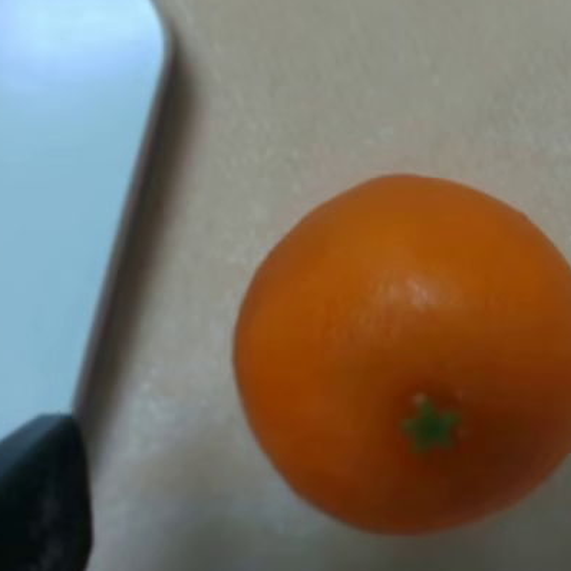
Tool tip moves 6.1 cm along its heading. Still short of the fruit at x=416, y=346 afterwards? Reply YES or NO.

NO.

